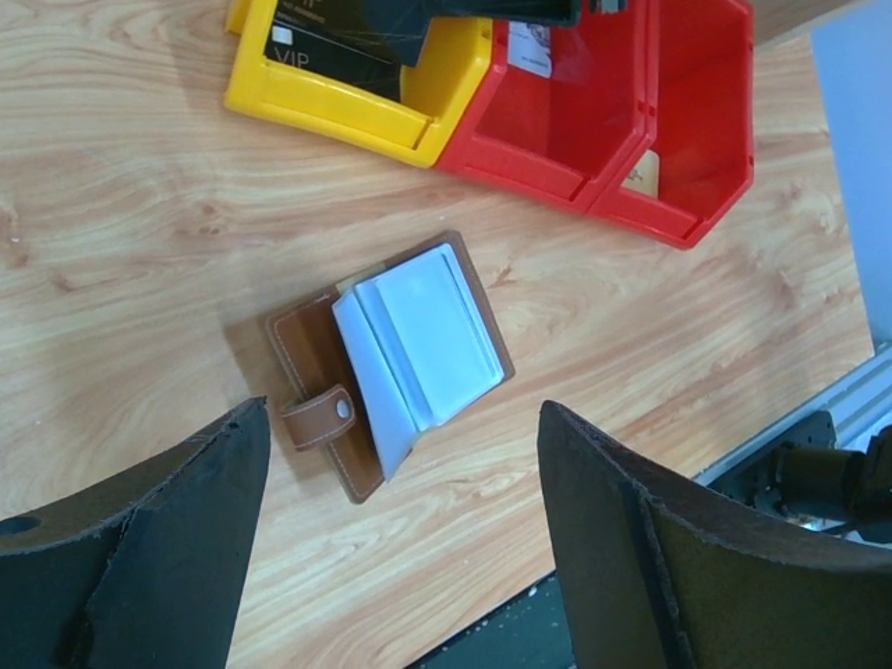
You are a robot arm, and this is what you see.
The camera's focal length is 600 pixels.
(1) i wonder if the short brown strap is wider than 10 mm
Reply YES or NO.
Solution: YES
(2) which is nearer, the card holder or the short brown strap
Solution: Going with the short brown strap.
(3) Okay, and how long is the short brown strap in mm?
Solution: 32 mm, roughly.
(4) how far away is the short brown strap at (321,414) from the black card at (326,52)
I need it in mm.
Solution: Best guess: 210 mm.
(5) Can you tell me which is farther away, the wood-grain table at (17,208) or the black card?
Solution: The farther one is the black card.
